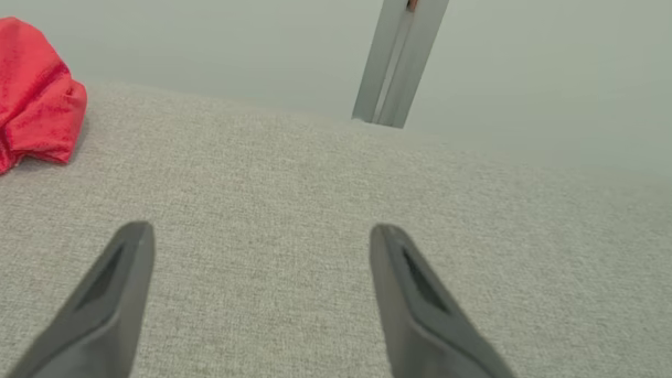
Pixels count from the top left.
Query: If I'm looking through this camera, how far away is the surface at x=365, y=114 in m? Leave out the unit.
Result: 0.811
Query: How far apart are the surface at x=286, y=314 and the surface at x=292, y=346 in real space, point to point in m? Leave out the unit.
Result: 0.019
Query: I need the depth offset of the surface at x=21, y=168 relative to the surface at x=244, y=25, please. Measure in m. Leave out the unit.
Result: -0.437
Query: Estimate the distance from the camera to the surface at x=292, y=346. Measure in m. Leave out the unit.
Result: 0.231
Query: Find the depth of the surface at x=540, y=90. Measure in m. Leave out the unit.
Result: 0.810
